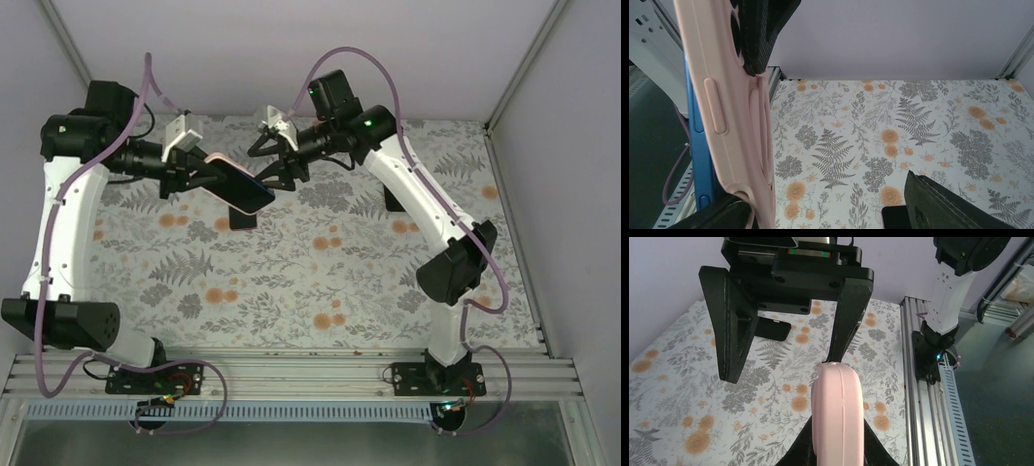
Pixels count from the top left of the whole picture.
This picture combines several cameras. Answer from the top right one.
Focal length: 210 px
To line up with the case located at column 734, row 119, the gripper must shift left.
